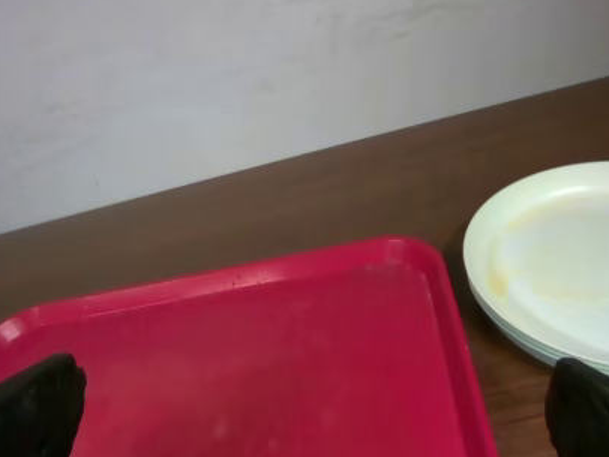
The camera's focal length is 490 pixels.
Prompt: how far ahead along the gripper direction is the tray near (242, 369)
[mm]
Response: 185

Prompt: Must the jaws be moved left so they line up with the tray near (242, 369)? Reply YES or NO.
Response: YES

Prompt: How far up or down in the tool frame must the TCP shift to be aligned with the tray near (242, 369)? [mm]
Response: down by 174

